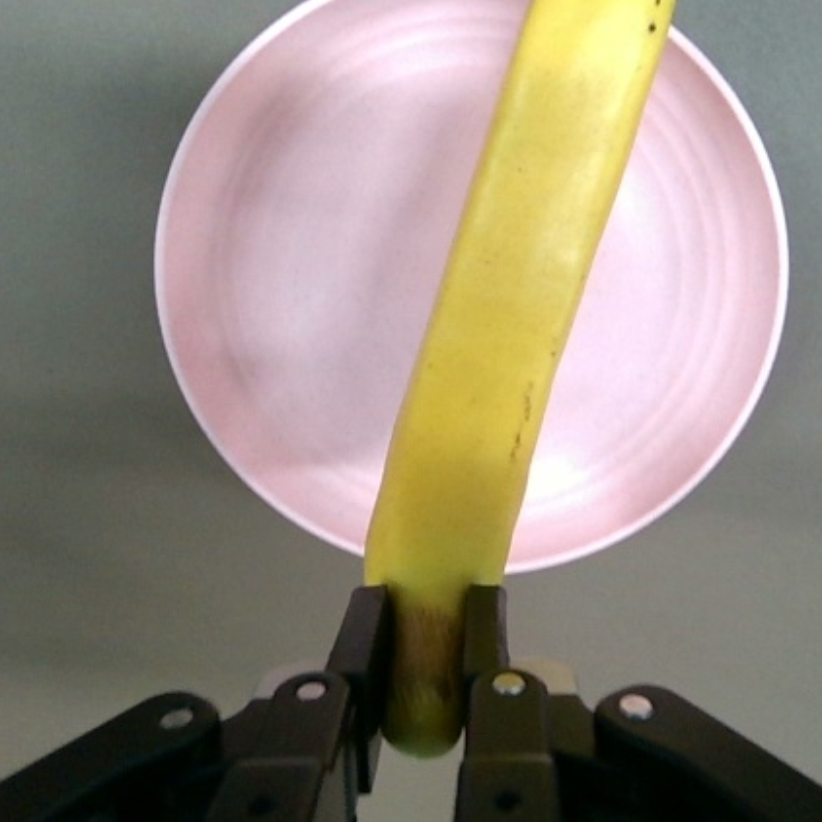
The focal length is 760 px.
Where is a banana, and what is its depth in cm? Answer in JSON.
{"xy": [593, 37], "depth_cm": 14.5}
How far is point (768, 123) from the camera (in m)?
0.240
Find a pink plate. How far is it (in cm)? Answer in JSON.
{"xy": [314, 187], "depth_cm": 23.8}
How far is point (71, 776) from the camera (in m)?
0.097
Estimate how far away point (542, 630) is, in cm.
30.3
